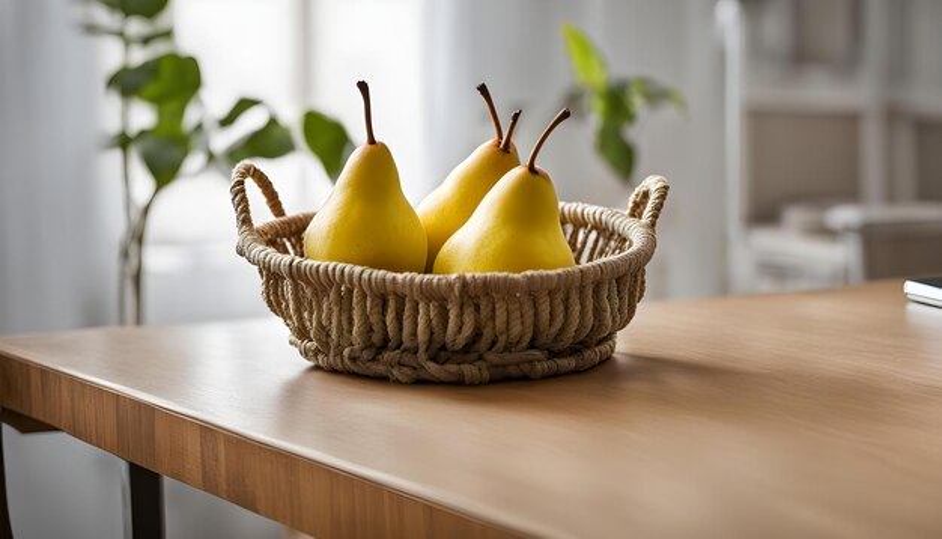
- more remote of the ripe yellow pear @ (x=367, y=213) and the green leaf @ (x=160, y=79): green leaf
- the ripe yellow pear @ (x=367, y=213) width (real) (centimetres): 6
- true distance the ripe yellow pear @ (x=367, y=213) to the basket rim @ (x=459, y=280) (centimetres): 9
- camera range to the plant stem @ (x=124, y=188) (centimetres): 226
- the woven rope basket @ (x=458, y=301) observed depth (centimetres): 116
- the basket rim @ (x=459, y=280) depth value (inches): 45
